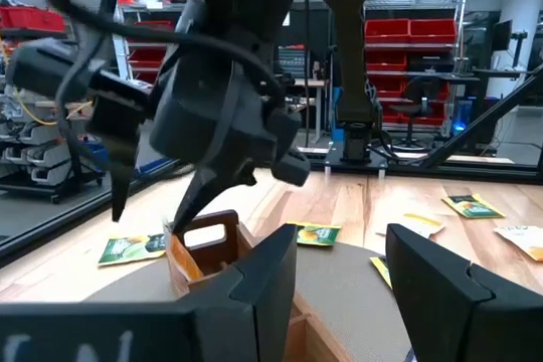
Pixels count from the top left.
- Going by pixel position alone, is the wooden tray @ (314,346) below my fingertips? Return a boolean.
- True
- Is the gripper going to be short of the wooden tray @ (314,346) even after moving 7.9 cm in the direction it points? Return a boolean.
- False
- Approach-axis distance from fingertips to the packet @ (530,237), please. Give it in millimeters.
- Roughly 277 mm
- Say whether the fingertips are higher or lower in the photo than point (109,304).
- Higher
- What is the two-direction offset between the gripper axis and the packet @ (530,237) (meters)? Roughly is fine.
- Right by 0.27 m, down by 0.15 m
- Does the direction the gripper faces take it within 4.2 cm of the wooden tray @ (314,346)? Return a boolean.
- False
